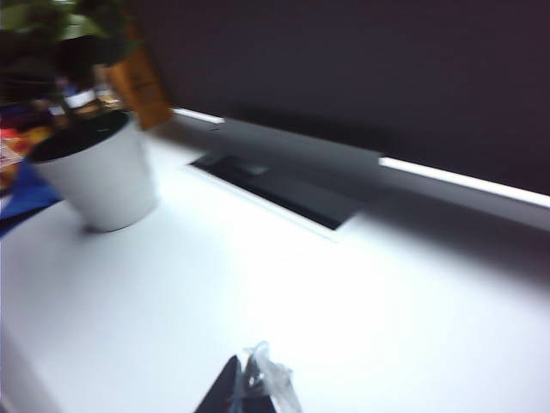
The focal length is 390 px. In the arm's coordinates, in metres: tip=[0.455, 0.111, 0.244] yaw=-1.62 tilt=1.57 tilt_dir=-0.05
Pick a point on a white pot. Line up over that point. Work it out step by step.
White pot: at (98, 177)
Going straight down, the gripper lands: below the image
Offset right in the image: about -0.240 m
Offset up in the image: about 0.353 m
Image right, in the arm's axes = (cos(yaw), sin(yaw)) = (cos(-1.62), sin(-1.62)) = (-0.049, -0.999)
Image up, in the arm's axes = (-sin(yaw), cos(yaw)) = (0.999, -0.049)
Move = offset right * image right + offset up * image up = -0.240 * (-0.049, -0.999) + 0.353 * (0.999, -0.049) = (0.364, 0.222) m
Target = tip + move = (0.455, 0.111) + (0.364, 0.222) = (0.819, 0.333) m
Length of the move = sqrt(0.364^2 + 0.222^2) = 0.426 m
Lined up before moving (within 0.02 m)? 0.426 >= 0.02, so no
